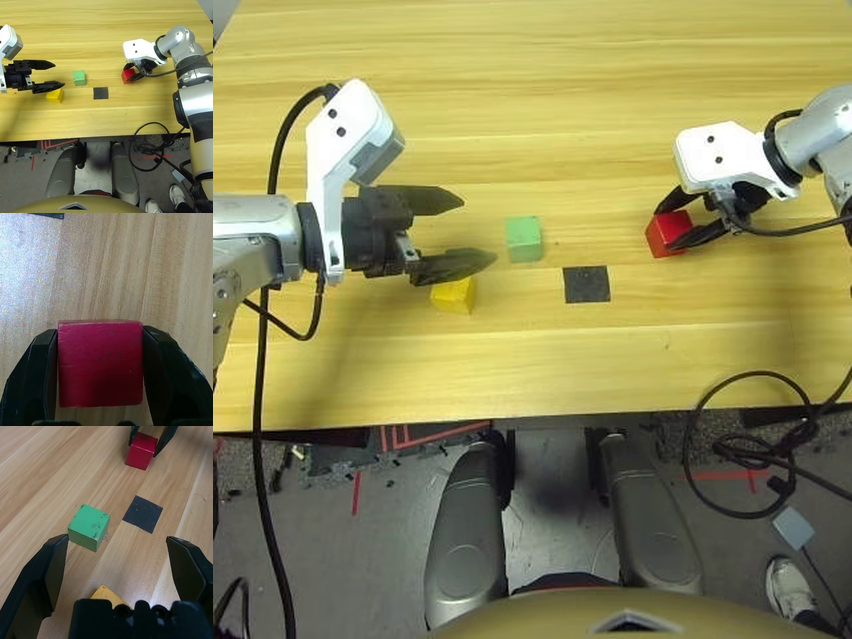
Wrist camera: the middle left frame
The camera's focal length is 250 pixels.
Input: How far is the spot at pixel (75, 351) to the red block seen at (100, 363), in mm? Reply in plain English.
Output: The red block seen at (100, 363) lies at a distance from the spot at pixel (75, 351) of about 12 mm.
Input: How far is the spot at pixel (43, 264) from where the picture was taken, in mm? Reply in plain English.
Output: The camera's distance to the spot at pixel (43, 264) comes out to 141 mm.
Input: What's the distance to the spot at pixel (50, 227) from the camera position, in mm? Reply in plain English.
Output: The depth of the spot at pixel (50, 227) is 142 mm.
Input: Looking at this photo, is the spot at pixel (100, 400) farther from the camera than the spot at pixel (56, 263)?
Output: no
Input: How far back from the lens is the red block seen at (100, 363), in mm? Reply in plain English.
Output: The camera is separated from the red block seen at (100, 363) by 114 mm.
Input: How far off is the spot at pixel (203, 259) from whoever took this picture, in mm? Reply in plain English.
Output: Along the camera's viewing axis, the spot at pixel (203, 259) is 169 mm out.
Input: If you measured from the camera, how much farther would the spot at pixel (16, 247) be than the spot at pixel (75, 351), in mm? Reply in plain English.
Output: Along the optical axis, the spot at pixel (16, 247) lies beyond the spot at pixel (75, 351) by 25 mm.
